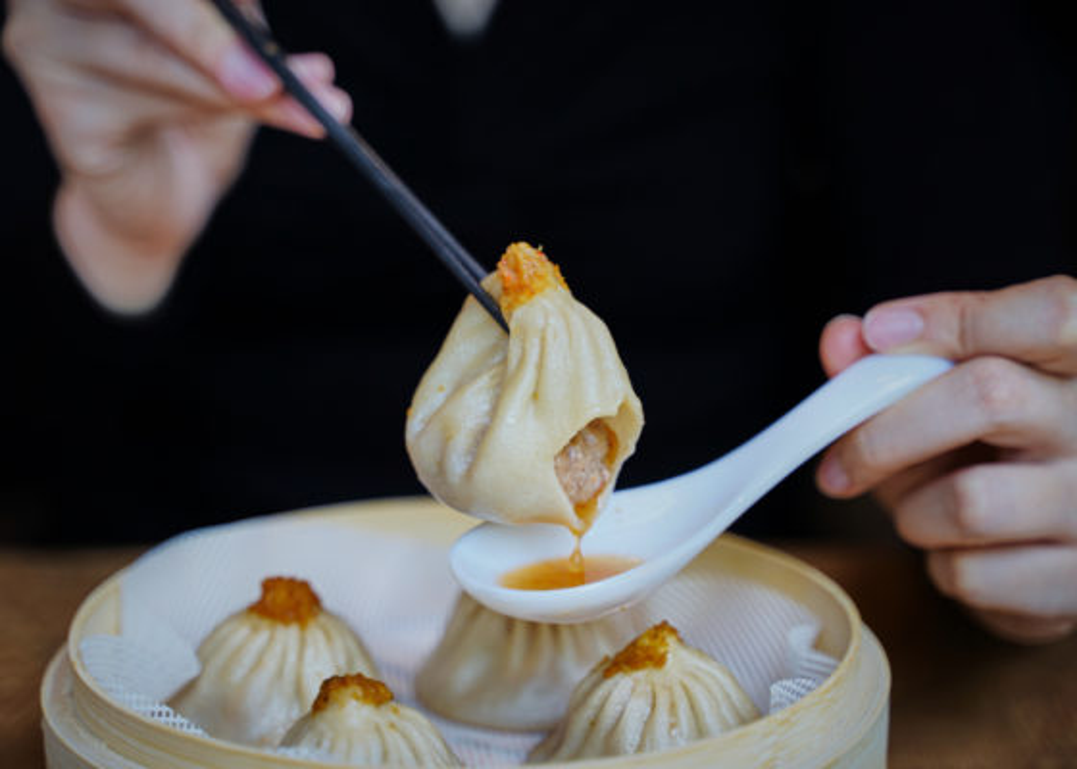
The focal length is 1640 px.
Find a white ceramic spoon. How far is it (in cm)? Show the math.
Pixel: (681, 502)
Edges: (481, 602), (951, 364)
Apparent size = √((951 - 481)² + (602 - 364)²) = 527 px
Physical size ≈ 12.3 cm
Depth = focal length · physical size / apparent size = 1640 · 12.3 / 527 = 38.3 cm
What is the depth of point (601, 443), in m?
0.367
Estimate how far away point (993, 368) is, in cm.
37.0
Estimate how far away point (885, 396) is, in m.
0.376
